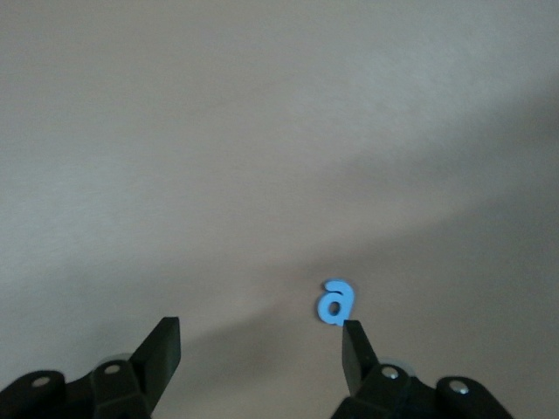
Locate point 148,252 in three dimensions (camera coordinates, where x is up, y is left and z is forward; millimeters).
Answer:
(-29, 98, 248)

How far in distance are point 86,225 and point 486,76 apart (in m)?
0.315

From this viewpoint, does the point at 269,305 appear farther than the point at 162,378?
Yes

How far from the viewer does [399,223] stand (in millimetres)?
256

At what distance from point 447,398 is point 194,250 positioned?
191mm

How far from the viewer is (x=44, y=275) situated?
245 millimetres

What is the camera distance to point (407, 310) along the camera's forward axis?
262 millimetres

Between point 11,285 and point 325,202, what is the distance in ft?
0.776

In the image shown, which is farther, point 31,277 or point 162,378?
point 31,277

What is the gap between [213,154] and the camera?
0.244 m

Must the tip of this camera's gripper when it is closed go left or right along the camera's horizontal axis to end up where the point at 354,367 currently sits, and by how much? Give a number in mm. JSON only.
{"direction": "right", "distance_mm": 38}

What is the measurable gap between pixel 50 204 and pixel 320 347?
0.226m

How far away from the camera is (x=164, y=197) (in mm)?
245

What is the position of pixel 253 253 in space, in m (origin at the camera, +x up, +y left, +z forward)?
(-0.030, 0.021, 0.252)

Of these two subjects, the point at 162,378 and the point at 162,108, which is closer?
the point at 162,378

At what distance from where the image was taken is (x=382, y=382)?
0.342ft

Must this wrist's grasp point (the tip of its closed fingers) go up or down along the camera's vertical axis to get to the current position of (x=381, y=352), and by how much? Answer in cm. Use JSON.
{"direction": "down", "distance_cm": 4.7}

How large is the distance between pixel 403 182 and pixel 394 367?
171 millimetres

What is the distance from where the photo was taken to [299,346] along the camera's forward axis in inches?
10.22

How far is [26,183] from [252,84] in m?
0.176

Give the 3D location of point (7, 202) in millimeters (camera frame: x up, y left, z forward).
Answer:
(8, 196, 239)

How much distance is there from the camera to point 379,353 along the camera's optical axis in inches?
10.38

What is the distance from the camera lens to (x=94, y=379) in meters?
0.104

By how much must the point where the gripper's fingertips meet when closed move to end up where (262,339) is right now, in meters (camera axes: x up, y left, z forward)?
(-0.034, 0.005, 0.093)

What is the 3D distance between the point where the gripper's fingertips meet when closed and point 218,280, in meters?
0.096
